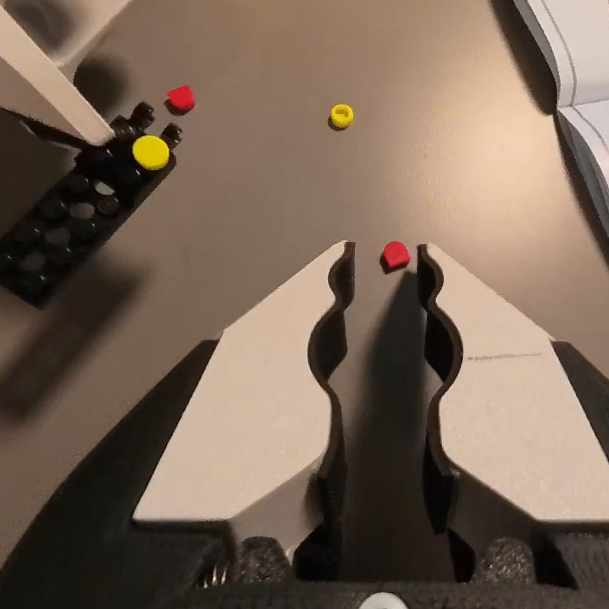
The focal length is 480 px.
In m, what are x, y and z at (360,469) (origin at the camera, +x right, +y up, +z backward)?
(0.018, -0.048, -0.140)

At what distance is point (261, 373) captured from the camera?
9.1cm

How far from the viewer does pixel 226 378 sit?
3.59 inches

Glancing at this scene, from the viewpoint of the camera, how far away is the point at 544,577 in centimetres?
6.0

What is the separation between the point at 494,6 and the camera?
7.17 inches

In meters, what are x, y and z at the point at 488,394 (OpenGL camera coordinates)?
(0.033, -0.016, -0.079)

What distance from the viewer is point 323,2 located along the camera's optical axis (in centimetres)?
18.7

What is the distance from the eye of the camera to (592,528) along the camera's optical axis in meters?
0.058

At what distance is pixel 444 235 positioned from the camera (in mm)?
158

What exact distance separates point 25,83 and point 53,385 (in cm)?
8.2

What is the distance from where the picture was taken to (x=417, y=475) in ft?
0.454

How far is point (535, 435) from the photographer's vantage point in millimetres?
71

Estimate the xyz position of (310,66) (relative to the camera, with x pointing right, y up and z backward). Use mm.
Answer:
(4, 88, -179)
